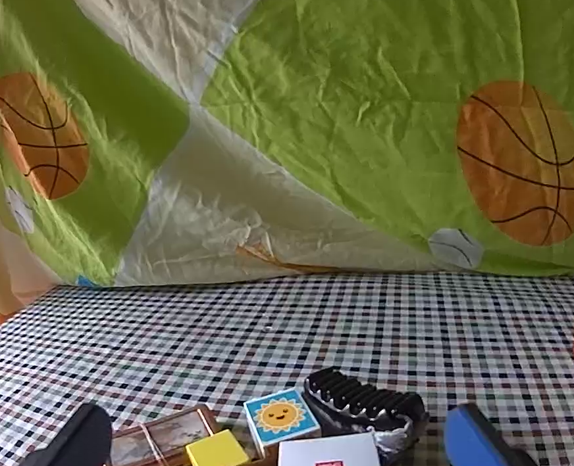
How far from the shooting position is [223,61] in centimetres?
35.1

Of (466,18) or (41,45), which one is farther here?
(41,45)

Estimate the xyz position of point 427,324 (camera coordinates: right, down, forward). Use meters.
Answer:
(0.122, 0.076, 0.326)

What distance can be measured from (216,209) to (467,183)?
0.817 feet

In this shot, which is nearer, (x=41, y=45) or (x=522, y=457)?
(x=522, y=457)

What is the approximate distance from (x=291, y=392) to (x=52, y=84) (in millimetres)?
403

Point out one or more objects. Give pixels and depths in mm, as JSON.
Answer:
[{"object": "black comb", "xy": [363, 402], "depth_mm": 180}, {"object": "yellow cube", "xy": [216, 451], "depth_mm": 174}, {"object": "sun tile", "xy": [282, 415], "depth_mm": 193}]

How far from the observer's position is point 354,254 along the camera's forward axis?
0.421 metres

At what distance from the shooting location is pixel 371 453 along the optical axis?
13.9 centimetres

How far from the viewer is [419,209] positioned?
14.57 inches

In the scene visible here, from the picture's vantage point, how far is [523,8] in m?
0.288

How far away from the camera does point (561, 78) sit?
30.0cm

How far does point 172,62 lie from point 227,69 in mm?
58

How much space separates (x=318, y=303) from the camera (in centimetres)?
38.1

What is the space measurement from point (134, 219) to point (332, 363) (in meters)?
0.265

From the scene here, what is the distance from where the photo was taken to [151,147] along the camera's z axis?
0.396 m

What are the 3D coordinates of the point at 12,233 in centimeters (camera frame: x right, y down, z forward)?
(-37.6, -1.3, 46.2)

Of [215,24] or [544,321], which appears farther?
[215,24]
